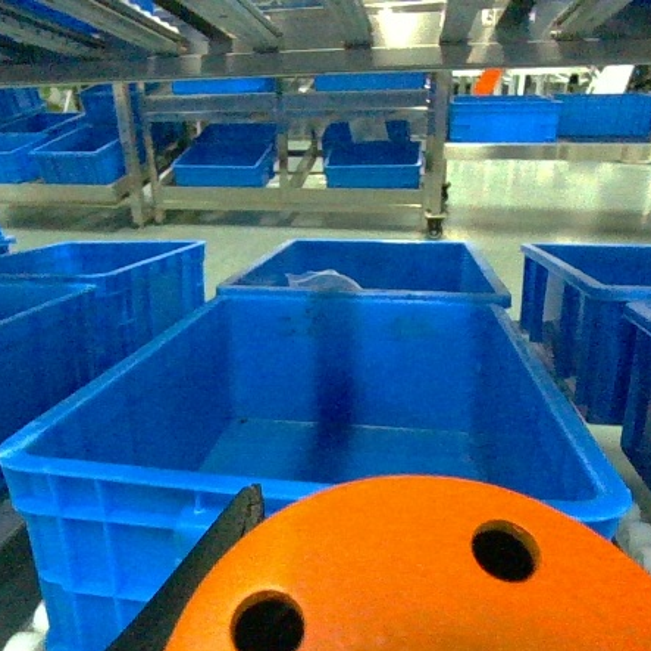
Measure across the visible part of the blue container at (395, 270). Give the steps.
Physical span ≈ 34.2 cm
Endpoints: (252, 265), (495, 275)
Span in the image = √((495 − 252)² + (275 − 265)²) = 243 px
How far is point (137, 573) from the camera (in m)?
0.319
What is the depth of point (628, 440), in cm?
64.6
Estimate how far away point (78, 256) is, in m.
1.195
